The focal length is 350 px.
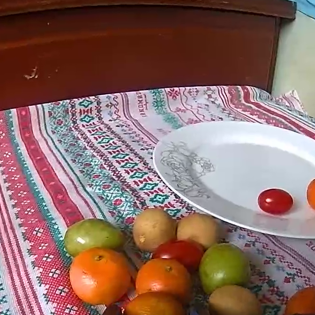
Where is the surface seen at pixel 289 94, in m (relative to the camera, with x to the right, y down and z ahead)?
(0.211, -0.108, 0.534)

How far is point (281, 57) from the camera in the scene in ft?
1.773

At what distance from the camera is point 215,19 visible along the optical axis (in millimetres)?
438

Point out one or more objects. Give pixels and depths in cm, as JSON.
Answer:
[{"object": "cherry tomato", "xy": [275, 201], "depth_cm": 24.6}, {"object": "wooden cabinet", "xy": [110, 45], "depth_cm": 38.1}, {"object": "brown fruit", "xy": [235, 304], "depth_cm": 14.5}, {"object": "white plate", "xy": [204, 148], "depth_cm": 34.3}]

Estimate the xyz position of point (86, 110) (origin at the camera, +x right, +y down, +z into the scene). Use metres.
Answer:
(-0.079, -0.054, 0.385)

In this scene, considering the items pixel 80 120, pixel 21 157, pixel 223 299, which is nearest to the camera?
pixel 223 299

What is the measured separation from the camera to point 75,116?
38.1 centimetres

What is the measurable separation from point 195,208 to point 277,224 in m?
0.064

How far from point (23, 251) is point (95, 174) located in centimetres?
10.6

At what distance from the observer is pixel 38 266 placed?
19.6cm

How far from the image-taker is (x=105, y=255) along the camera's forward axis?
0.178 metres

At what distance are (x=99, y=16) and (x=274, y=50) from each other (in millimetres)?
299

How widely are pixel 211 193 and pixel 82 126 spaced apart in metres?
0.179

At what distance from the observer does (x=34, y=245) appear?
21.5 centimetres

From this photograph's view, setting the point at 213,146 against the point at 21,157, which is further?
the point at 213,146

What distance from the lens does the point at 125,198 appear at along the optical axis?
0.863ft

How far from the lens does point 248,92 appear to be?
0.507m

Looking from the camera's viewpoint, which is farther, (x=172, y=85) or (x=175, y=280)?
(x=172, y=85)
